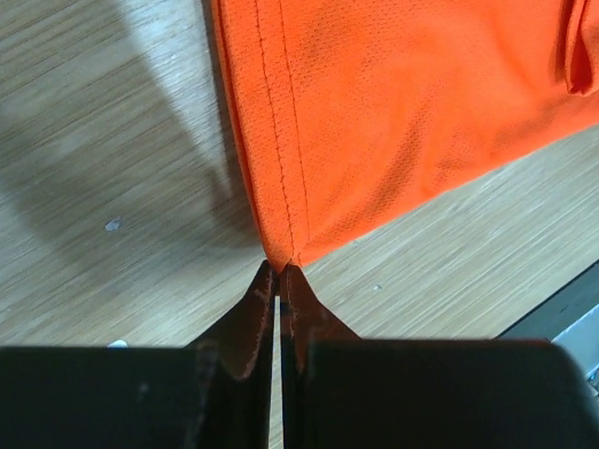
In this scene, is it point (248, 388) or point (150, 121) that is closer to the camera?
point (248, 388)

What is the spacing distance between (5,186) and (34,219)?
0.038 feet

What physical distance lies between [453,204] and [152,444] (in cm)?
19.9

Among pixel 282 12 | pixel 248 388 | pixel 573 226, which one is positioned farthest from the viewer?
pixel 573 226

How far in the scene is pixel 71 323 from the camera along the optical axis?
13.5 centimetres

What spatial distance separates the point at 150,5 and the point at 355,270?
138 millimetres

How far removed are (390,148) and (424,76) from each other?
2.5 cm

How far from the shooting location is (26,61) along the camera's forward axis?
8.7 centimetres

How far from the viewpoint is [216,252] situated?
0.148 metres

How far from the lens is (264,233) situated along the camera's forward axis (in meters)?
0.139

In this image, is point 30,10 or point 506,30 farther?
point 506,30

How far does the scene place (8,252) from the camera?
110 millimetres

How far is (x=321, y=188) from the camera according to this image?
146mm

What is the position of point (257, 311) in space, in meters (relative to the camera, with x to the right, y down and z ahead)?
(-0.009, 0.019, 0.101)

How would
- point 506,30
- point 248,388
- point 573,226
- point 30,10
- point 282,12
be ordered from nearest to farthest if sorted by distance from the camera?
point 248,388
point 30,10
point 282,12
point 506,30
point 573,226

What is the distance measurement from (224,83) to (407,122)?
0.224 ft

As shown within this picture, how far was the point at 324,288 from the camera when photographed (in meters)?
0.196

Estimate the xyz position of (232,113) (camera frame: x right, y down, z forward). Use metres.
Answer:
(-0.018, -0.029, 0.117)

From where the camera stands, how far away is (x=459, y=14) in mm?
135

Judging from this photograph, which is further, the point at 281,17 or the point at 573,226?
the point at 573,226

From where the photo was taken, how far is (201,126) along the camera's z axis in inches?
4.60

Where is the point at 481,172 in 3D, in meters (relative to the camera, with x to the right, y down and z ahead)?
(0.076, -0.022, 0.190)
